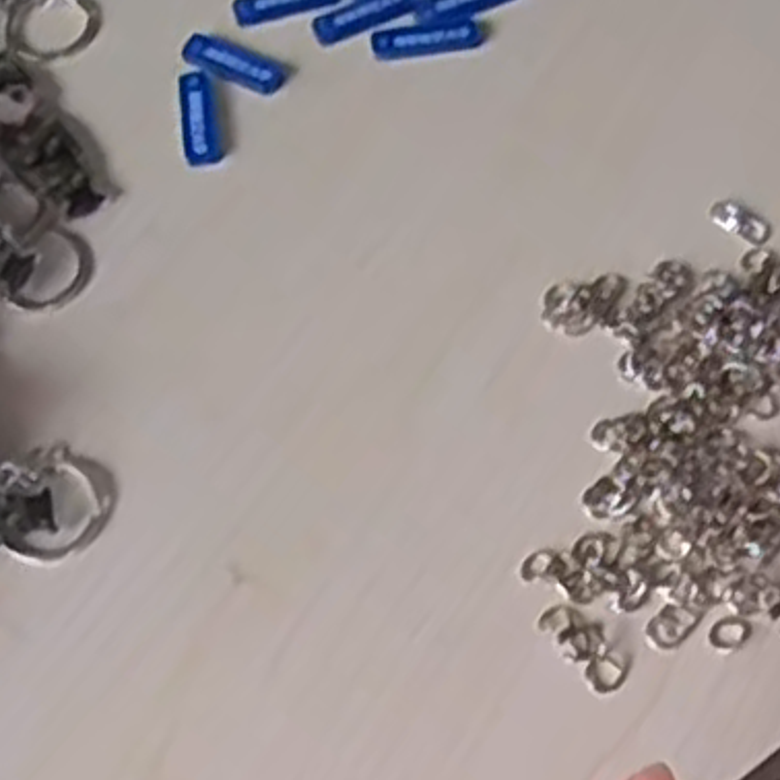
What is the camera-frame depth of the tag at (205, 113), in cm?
34.3
